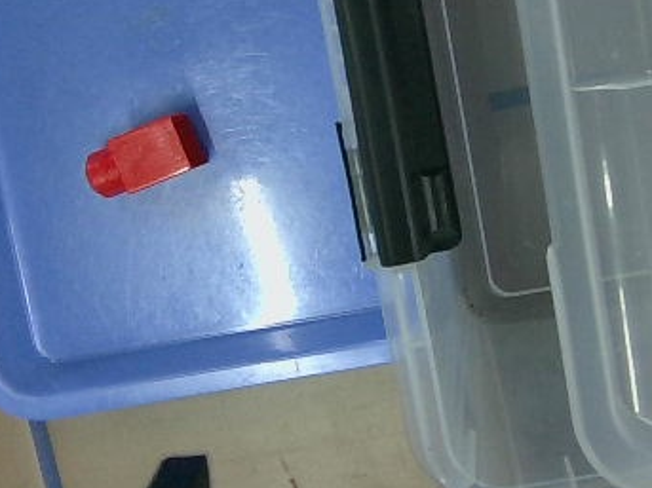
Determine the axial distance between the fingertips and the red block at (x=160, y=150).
12.4 in
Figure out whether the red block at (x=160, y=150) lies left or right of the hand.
Left
